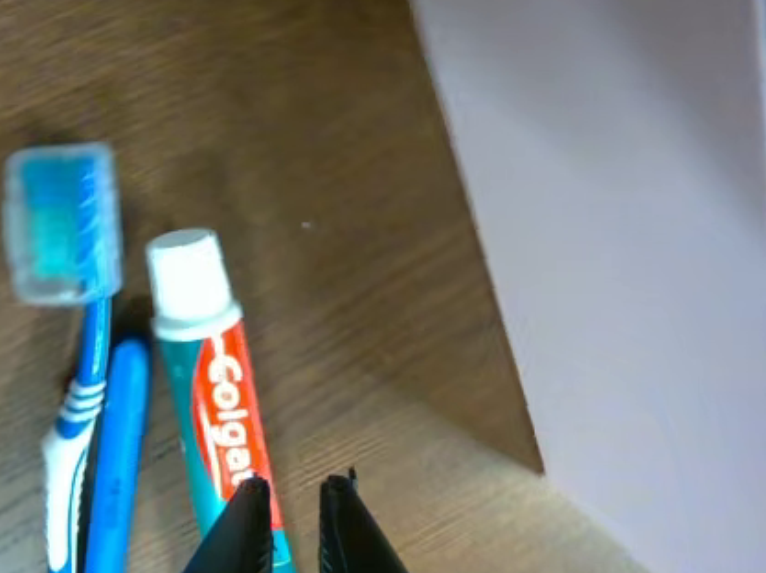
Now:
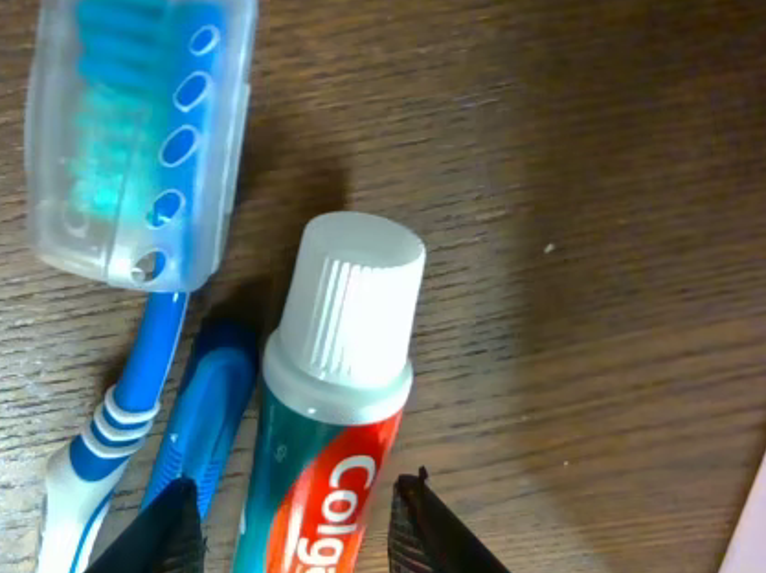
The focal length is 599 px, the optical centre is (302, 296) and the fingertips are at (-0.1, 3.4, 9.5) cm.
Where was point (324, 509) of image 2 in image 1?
[216, 400]
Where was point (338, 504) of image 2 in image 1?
[225, 394]
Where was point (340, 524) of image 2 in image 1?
[233, 410]
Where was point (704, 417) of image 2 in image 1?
[454, 298]
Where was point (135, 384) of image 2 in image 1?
[88, 367]
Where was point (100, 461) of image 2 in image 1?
[75, 424]
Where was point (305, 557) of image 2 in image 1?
[221, 441]
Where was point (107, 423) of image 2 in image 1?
[75, 399]
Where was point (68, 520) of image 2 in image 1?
[63, 467]
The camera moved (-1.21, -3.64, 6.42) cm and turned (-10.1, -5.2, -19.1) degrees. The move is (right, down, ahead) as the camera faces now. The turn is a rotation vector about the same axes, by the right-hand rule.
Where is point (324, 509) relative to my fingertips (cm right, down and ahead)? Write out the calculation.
Same point in image 1: (216, 400)
Lens distortion: small
Without the rotation = (216, 400) rotated by (10.1, 5.2, 19.1) degrees = (259, 271)
Shift in y = 271 − 509 = -238 px
Pixels from centre = 271 − 296 = -25 px
Depth = (focal length × move down − pixels from centre × move ahead) / shift = (599 × (-3.64) − (-25) × 6.42) / (-238) = (-2180.36 − (-160.5)) / (-238) = -2019.86 / (-238) = 8.5 cm
Right of the camera = (x − centre x) × depth / focal length = (324 − 302) × 8.5 / 599 = 0.3 cm
Down from the camera = (y − centre y) × depth / focal length = (509 − 296) × 8.5 / 599 = 3.0 cm
Offset = (right, down, depth) − fingertips = (0.3, 3.0, 8.5) − (-0.1, 3.4, 9.5) = (0.4, -0.4, -1.0) cm
Would the fingertips close on that exact spot? yes
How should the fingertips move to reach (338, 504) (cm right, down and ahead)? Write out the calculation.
Same point in image 1: (225, 394)
Lens distortion: small
Without the rotation = (225, 394) rotated by (10.1, 5.2, 19.1) degrees = (269, 268)
Shift in y = 268 − 504 = -236 px
Pixels from centre = 268 − 296 = -28 px
Depth = (focal length × move down − pixels from centre × move ahead) / shift = (599 × (-3.64) − (-28) × 6.42) / (-236) = (-2180.36 − (-179.76)) / (-236) = -2000.6 / (-236) = 8.5 cm
Right of the camera = (x − centre x) × depth / focal length = (338 − 302) × 8.5 / 599 = 0.5 cm
Down from the camera = (y − centre y) × depth / focal length = (504 − 296) × 8.5 / 599 = 3.0 cm
Offset = (right, down, depth) − fingertips = (0.5, 3.0, 8.5) − (-0.1, 3.4, 9.5) = (0.6, -0.4, -1.0) cm
Would the fingertips close on that exact spot? yes
